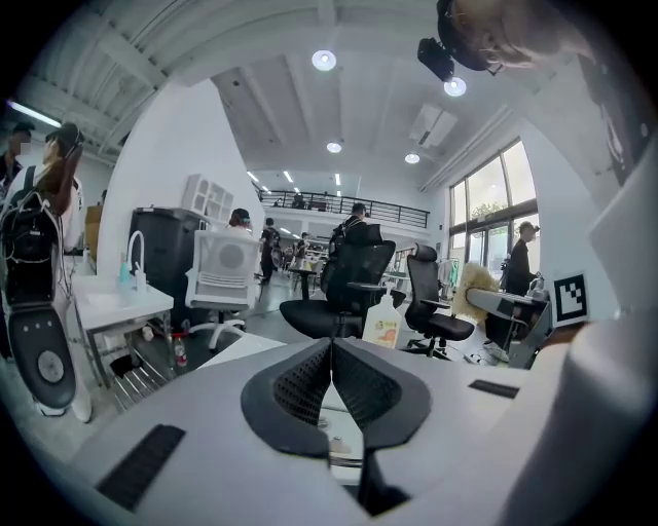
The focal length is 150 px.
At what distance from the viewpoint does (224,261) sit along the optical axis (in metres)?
1.017

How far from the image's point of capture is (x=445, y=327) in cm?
102.9

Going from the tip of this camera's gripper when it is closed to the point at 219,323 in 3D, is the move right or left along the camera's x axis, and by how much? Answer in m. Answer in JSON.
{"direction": "left", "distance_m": 0.969}

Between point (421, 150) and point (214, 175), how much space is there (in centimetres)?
651.0

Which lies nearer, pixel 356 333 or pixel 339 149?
pixel 356 333

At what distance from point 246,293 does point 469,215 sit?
6178 mm

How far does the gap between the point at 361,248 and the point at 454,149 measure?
5.840 meters

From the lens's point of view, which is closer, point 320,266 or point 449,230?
point 320,266

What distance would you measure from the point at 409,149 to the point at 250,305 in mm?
6898

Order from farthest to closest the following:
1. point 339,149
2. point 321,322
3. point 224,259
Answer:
point 339,149
point 224,259
point 321,322

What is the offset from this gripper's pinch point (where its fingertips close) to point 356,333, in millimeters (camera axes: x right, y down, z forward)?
(140, 345, 737)

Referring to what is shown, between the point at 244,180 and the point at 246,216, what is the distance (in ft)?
9.155

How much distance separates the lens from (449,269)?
4.365 meters

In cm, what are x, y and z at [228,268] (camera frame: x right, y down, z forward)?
(-75.1, 3.3, 103.7)

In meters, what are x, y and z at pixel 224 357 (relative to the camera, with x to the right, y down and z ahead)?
(-0.338, 0.298, 0.400)

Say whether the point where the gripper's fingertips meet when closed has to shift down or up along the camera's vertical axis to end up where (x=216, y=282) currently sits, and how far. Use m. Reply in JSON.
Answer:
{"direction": "down", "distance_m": 0.075}

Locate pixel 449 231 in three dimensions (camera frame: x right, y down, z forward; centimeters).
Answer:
(441.2, -120.7, 489.8)

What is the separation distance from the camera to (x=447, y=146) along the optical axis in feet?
12.730

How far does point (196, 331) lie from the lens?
1.094m

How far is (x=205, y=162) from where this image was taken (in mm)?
2012

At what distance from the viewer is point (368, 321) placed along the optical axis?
1.525 ft

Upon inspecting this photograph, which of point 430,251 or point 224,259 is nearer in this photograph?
point 224,259

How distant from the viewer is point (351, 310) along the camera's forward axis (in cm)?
112.5

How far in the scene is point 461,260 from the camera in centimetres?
428.0

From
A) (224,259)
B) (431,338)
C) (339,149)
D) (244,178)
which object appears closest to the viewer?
(224,259)

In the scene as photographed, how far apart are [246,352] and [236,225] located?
1.166 meters

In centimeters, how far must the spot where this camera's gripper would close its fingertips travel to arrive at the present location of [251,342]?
56.3
